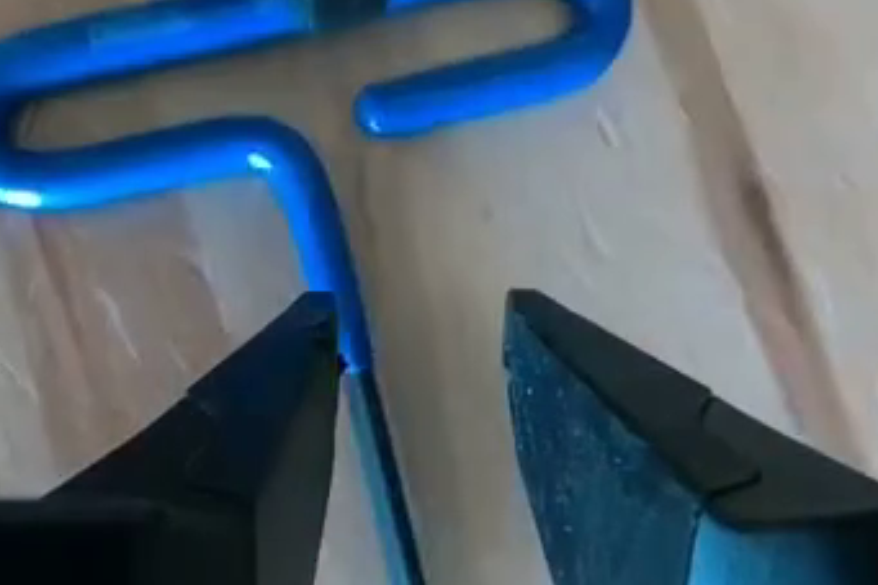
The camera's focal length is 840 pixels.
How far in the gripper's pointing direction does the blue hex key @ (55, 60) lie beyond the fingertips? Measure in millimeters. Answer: The blue hex key @ (55, 60): 26 mm.
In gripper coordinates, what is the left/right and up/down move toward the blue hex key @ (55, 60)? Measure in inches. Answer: It's 2.2 in left and 1.2 in up in the gripper's frame.
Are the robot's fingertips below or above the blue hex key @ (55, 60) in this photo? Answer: In the photo, the robot's fingertips are below the blue hex key @ (55, 60).
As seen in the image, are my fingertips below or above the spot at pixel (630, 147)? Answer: The fingertips appear below the spot at pixel (630, 147) in the image.
